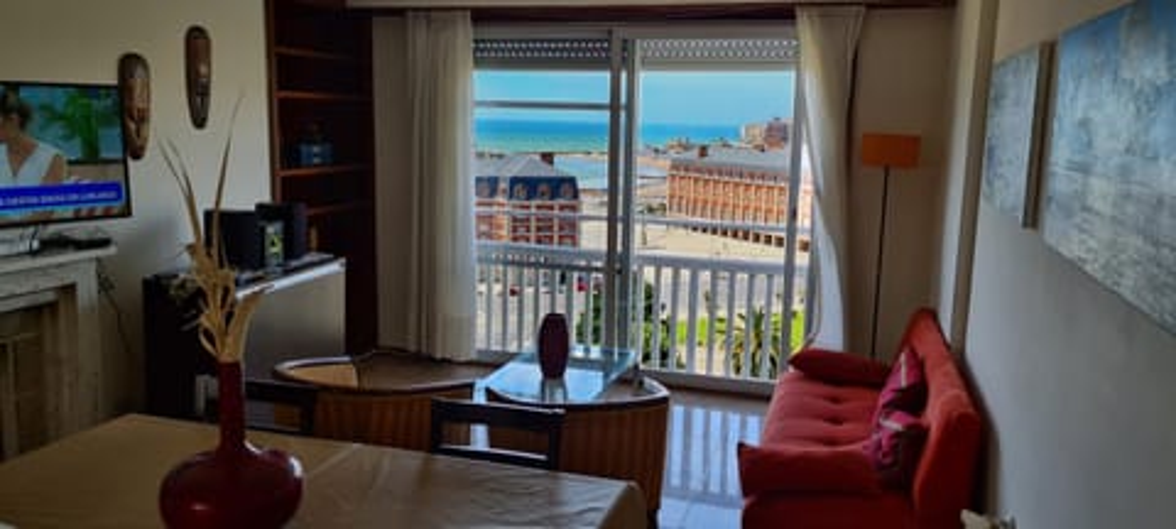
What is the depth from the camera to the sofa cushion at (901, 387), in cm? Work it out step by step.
Edges: (911, 348), (878, 419)
Real size parallel to the image plane: about 28.3 cm
Apparent size = sqrt((911 - 878)^2 + (419 - 348)^2) = 78 px
Focal length: about 910 px
Depth = focal length * real size / apparent size = 910 * 28.3 / 78 = 330.2 cm
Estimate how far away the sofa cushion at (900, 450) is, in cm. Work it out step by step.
Edges: (897, 410), (898, 490)
Real size parallel to the image plane: about 24.7 cm
Apparent size = sqrt((898 - 897)^2 + (490 - 410)^2) = 80 px
Depth = focal length * real size / apparent size = 910 * 24.7 / 80 = 281.0 cm
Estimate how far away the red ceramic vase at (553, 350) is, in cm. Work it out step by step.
Edges: (553, 312), (553, 379)
Real size parallel to the image plane: about 29.7 cm
Apparent size = 379 - 312 = 67 px
Depth = focal length * real size / apparent size = 910 * 29.7 / 67 = 403.4 cm
